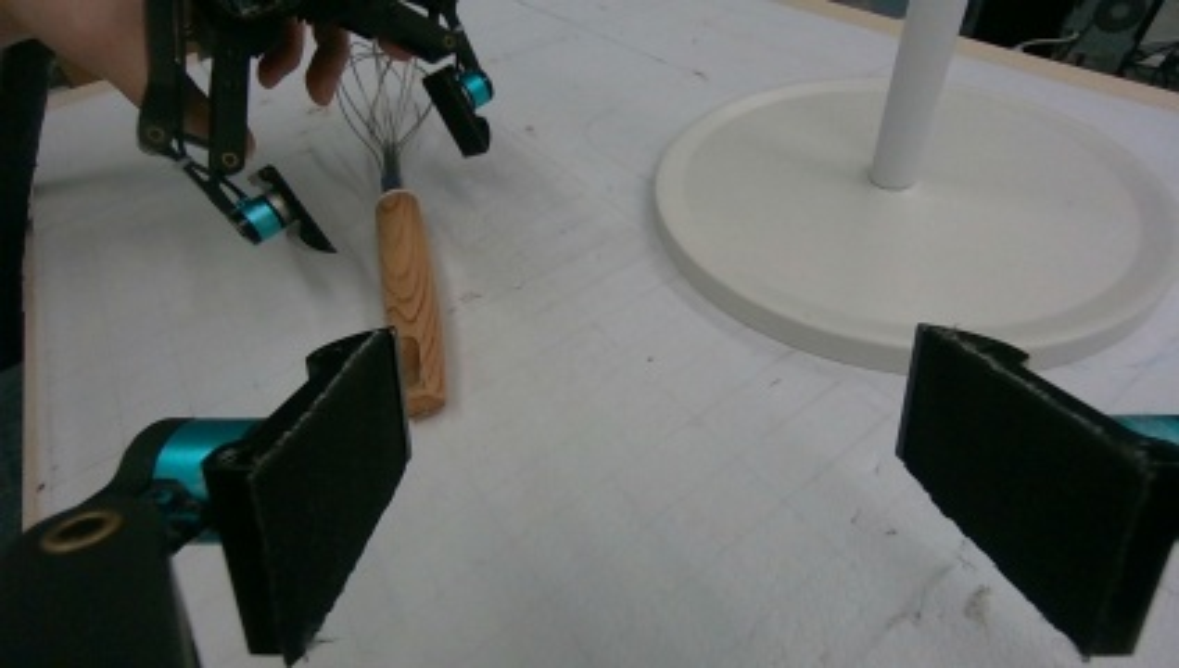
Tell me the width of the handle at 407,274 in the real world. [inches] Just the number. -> 0.7
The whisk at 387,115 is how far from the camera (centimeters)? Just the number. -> 38.7
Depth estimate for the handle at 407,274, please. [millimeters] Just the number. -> 238
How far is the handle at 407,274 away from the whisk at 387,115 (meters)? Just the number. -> 0.198
